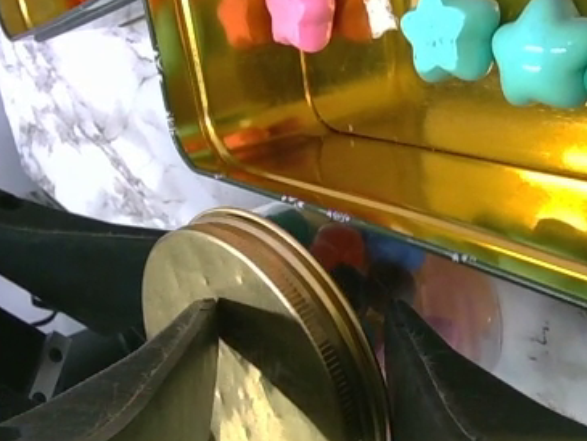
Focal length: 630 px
1. Depth to the surface at [66, 163], please. Roughly is fine.
Looks like 512 millimetres.
2. Between the surface at [179, 424] and the surface at [420, 15], which is further from where the shot was taken?
Probably the surface at [420, 15].
3. Tell me the distance from the viewpoint to the surface at [261, 282]. Roughly is fine.
Maybe 135 millimetres.
4. Say the depth of the surface at [550, 210]. Roughly is fine.
122 millimetres or so.
5. Tell me the distance from the camera to the surface at [206, 419]. Roughly is fine.
Its depth is about 132 millimetres.
6. what depth is the surface at [161, 322] at
Roughly is fine.
That's 179 millimetres.
7. Can you estimate how far the surface at [550, 210] is from the surface at [179, 424]? Roughly is fine.
Somewhere around 80 millimetres.
